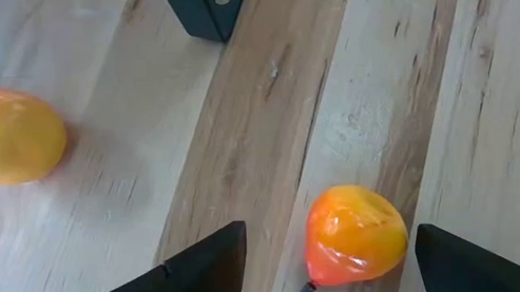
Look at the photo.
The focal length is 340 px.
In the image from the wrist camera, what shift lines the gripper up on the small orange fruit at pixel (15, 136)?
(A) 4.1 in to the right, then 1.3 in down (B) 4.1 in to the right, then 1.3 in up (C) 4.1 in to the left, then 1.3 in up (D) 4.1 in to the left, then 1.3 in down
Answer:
C
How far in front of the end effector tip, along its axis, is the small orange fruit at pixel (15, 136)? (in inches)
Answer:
0.5 in
